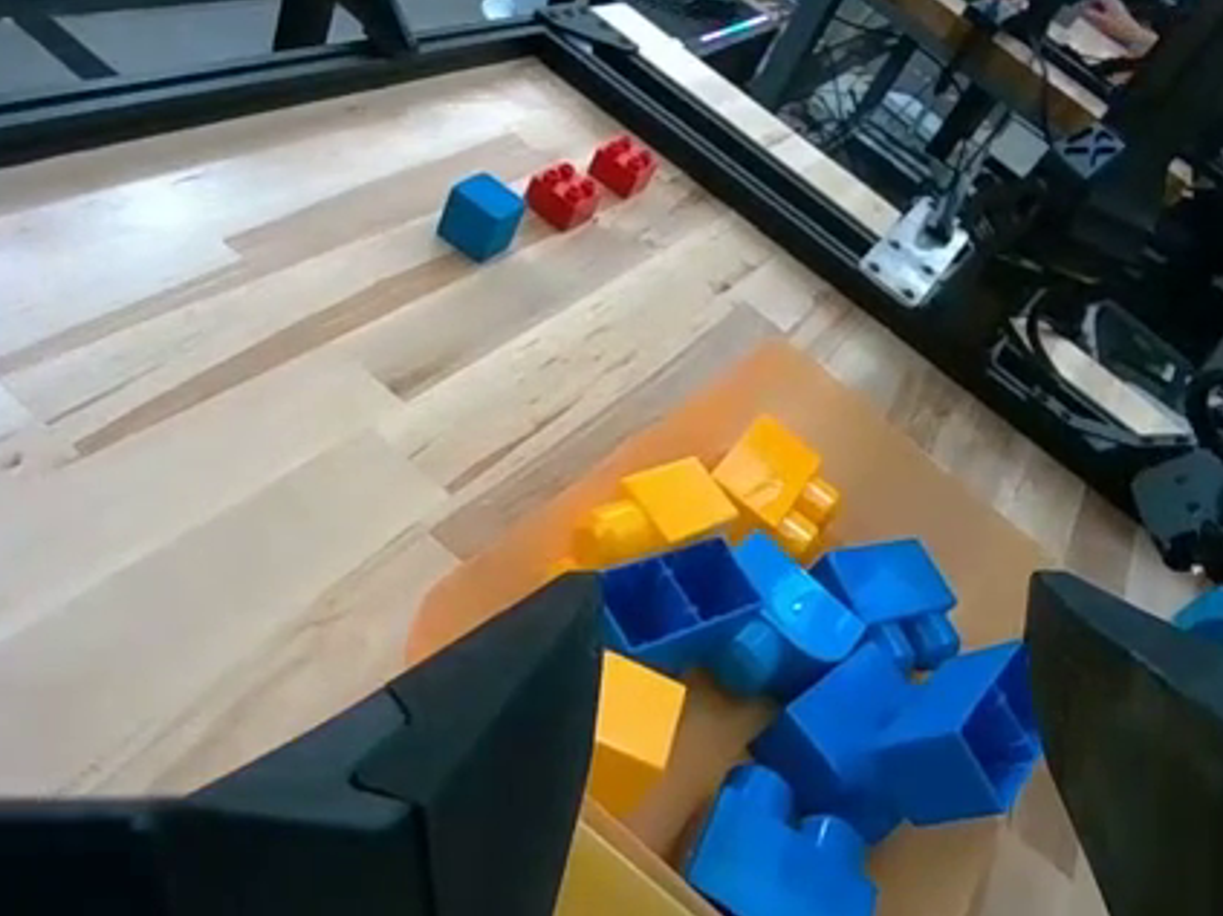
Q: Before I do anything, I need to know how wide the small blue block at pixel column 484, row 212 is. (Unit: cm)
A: 3.5cm
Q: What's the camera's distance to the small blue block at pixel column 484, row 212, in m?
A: 0.475m
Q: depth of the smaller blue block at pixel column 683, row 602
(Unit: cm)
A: 32.4cm
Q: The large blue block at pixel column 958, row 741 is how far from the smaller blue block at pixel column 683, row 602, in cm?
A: 10.1cm
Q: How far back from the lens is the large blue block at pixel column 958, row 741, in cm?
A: 30.0cm
